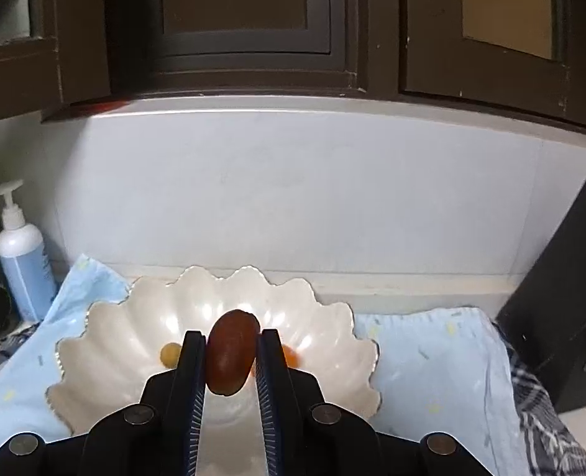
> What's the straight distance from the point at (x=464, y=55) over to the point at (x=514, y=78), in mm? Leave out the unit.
82
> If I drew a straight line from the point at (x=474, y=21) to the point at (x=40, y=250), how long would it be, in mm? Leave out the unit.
597
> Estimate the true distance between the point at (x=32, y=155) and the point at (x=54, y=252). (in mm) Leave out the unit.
135
